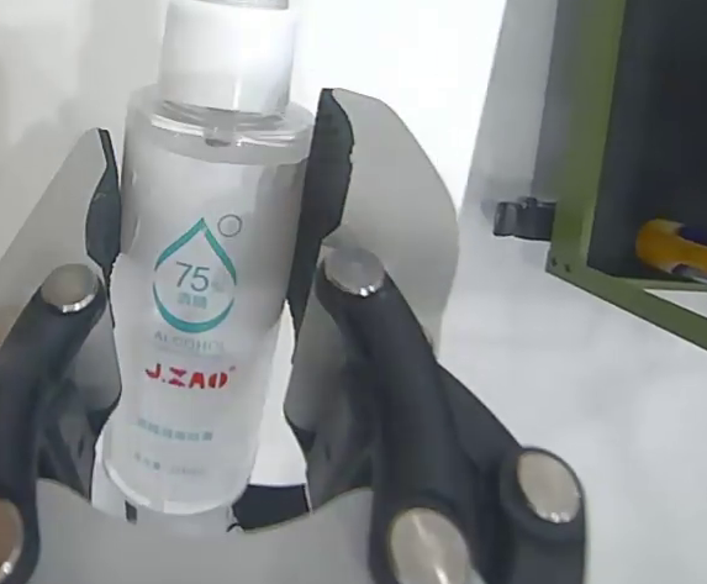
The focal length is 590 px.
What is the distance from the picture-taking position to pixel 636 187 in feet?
2.794

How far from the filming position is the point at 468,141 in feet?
0.692

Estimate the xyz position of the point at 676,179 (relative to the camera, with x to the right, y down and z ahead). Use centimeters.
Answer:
(42.9, -15.0, 86.8)

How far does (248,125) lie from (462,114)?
12.4cm

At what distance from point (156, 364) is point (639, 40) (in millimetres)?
866

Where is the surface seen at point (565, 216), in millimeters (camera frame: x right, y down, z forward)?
(277, -100, 857)

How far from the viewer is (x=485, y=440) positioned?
0.270 feet

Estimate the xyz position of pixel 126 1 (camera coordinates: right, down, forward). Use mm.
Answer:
(-70, -89, 164)

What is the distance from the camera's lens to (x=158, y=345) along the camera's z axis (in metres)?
0.113

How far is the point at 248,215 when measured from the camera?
104 millimetres

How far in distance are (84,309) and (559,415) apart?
3.538 feet

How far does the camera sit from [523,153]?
929mm

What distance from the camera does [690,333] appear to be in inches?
24.60

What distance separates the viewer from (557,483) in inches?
3.08

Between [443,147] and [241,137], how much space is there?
12.3 centimetres

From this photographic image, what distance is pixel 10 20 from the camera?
0.510ft
